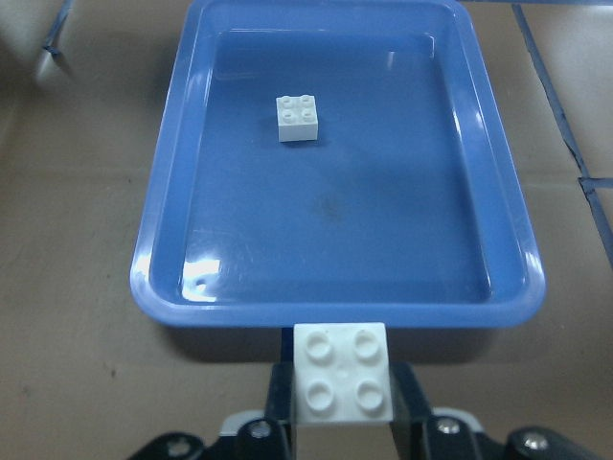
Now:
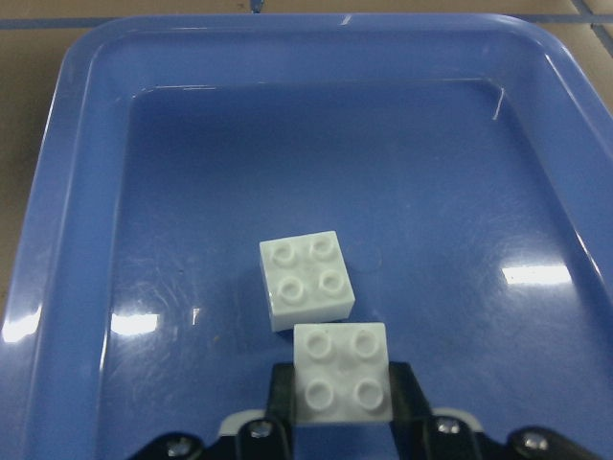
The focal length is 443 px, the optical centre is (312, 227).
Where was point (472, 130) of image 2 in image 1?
[408, 61]
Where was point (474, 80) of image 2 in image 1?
[418, 33]
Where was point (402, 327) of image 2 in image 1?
[343, 145]
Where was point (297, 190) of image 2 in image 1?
[301, 83]
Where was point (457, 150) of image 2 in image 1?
[395, 70]
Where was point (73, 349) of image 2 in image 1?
[189, 136]
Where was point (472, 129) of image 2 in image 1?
[408, 60]
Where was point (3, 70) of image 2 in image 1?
[151, 17]
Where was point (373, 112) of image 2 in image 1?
[351, 48]
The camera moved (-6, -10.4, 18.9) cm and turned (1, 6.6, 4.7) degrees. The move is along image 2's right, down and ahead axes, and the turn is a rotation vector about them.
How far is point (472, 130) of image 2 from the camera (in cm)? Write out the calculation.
In image 1: (408, 61)
Lens distortion: small
Without the rotation = (408, 61) rotated by (-1, -6.6, -4.7) degrees = (342, 67)
Shift in x = 342 - 472 = -130 px
Pixels from centre = 342 - 312 = 30 px
Depth = (focal length * move right - pixels from centre * move ahead) / shift = (443 * (-6) - 30 * 18.9) / (-130) = (-2658 - 567) / (-130) = -3225 / (-130) = 24.8 cm
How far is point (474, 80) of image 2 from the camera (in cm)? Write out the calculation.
In image 1: (418, 33)
Lens distortion: small
Without the rotation = (418, 33) rotated by (-1, -6.6, -4.7) degrees = (349, 40)
Shift in x = 349 - 474 = -125 px
Pixels from centre = 349 - 312 = 37 px
Depth = (focal length * move right - pixels from centre * move ahead) / shift = (443 * (-6) - 37 * 18.9) / (-125) = (-2658 - 699.3) / (-125) = -3357.3 / (-125) = 26.9 cm
